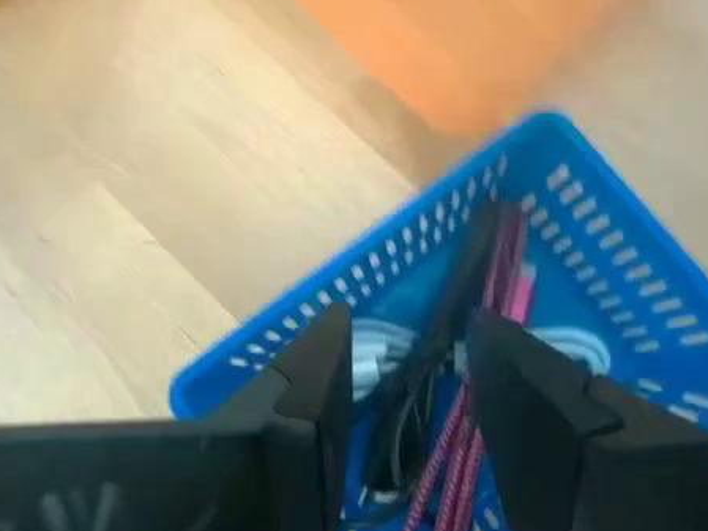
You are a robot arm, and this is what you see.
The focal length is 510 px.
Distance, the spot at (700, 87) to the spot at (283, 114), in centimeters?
18.7 cm

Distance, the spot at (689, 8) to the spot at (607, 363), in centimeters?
16.9 cm

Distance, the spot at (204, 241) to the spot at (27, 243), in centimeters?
7.5 cm

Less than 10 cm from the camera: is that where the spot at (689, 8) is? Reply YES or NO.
NO

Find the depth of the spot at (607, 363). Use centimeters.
19.8 cm

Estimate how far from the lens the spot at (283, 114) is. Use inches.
8.9 in

